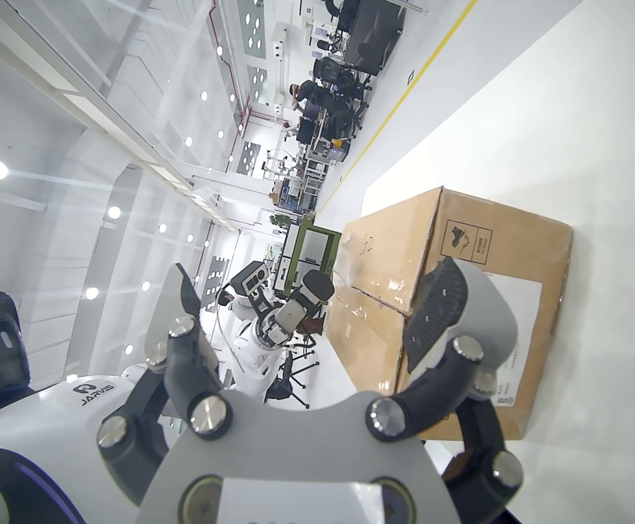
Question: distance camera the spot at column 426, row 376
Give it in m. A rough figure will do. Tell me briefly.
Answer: 0.06 m, roughly.

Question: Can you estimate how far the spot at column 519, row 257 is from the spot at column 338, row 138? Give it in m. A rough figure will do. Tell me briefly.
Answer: It comes to 4.92 m.

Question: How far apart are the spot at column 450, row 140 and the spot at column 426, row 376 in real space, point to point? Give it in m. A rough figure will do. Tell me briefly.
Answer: I'd say 0.55 m.

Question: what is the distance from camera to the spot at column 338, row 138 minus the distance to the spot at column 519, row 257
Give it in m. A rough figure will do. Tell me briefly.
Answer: Roughly 4.35 m farther from the camera.

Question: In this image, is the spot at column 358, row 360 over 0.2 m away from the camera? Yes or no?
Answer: Yes.

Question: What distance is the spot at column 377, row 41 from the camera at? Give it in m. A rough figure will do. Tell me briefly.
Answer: It's 3.17 m away.

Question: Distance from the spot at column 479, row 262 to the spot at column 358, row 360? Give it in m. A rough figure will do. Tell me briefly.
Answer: Somewhere around 0.19 m.

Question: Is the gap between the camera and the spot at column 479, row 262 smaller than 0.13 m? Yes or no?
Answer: No.

